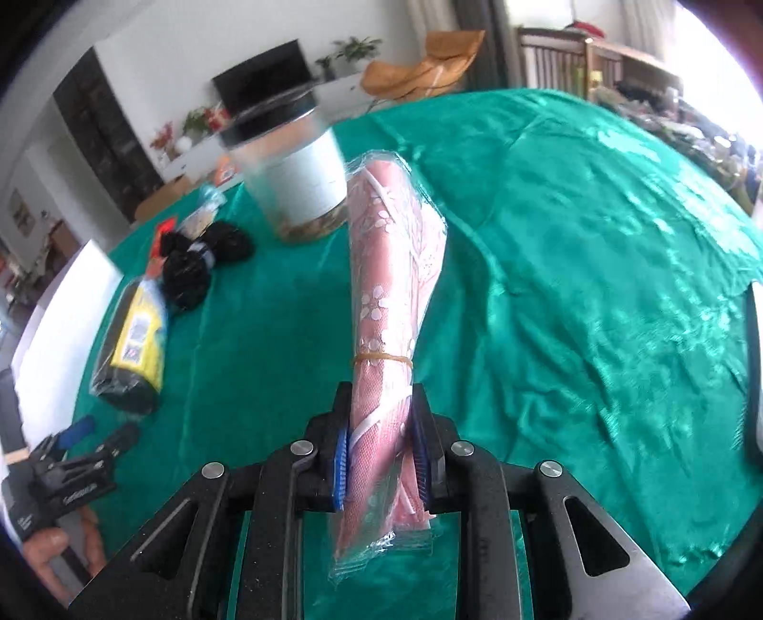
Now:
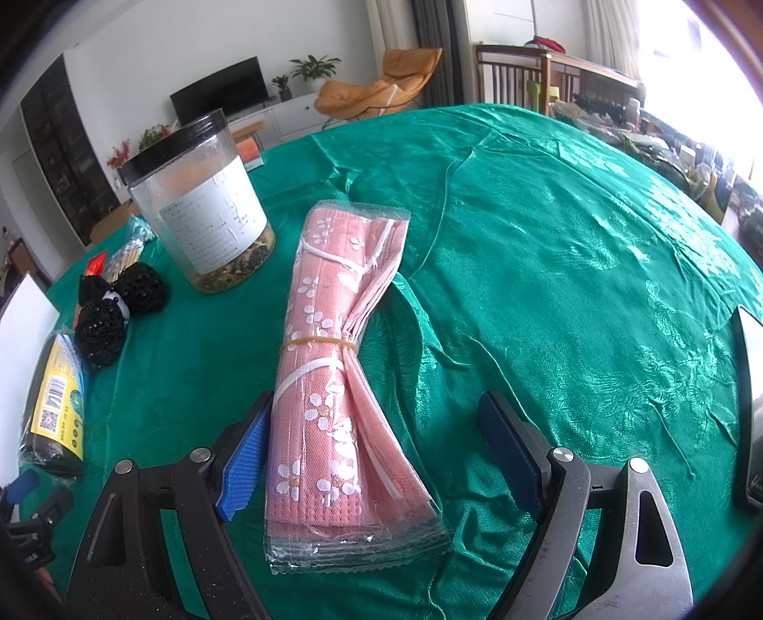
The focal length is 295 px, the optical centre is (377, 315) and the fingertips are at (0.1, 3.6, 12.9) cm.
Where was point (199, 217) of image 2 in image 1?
[294, 177]
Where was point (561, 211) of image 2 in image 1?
[598, 187]
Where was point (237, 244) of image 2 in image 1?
[326, 203]
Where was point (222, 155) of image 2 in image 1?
[316, 125]
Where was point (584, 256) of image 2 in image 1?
[616, 224]
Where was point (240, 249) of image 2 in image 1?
[328, 206]
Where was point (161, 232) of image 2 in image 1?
[257, 189]
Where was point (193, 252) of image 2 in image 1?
[288, 206]
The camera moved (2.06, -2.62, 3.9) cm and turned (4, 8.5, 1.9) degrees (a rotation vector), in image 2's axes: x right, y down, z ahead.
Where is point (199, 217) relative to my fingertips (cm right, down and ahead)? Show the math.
In image 1: (294, 177)
Lens distortion: too large to triangulate
Depth by eye ≈ 15.4 cm
Right of the camera ≈ -11.2 cm
Down from the camera ≈ -6.2 cm
Offset = (right, down, depth) − fingertips = (-11.2, -6.2, 15.4) − (0.1, 3.6, 12.9) = (-11.3, -9.8, 2.5) cm
Between the fingers? no
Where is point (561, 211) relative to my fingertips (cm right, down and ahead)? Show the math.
In image 1: (598, 187)
Lens distortion: too large to triangulate
Depth by eye ≈ 19.8 cm
Right of the camera ≈ 15.2 cm
Down from the camera ≈ -8.6 cm
Offset = (right, down, depth) − fingertips = (15.2, -8.6, 19.8) − (0.1, 3.6, 12.9) = (15.1, -12.2, 6.9) cm
Between the fingers? no
